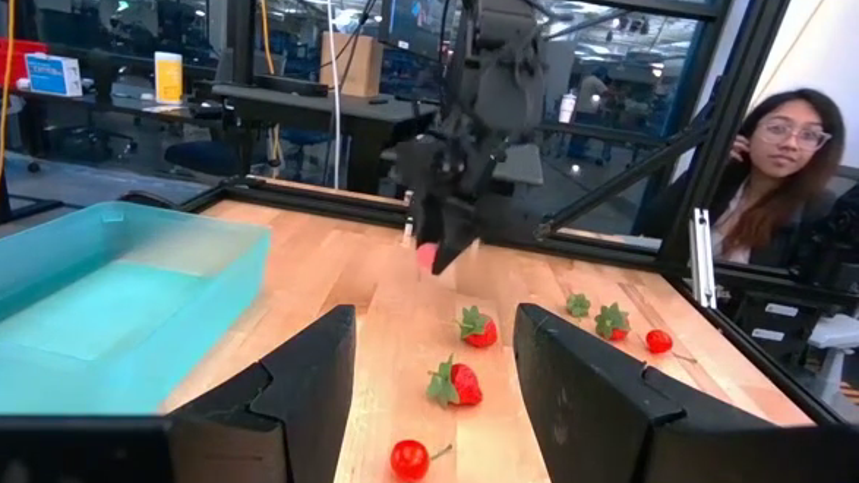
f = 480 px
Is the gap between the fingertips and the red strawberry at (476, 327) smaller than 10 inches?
No

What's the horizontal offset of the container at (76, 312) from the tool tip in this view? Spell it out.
Left twelve inches

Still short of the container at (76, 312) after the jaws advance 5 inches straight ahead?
Yes

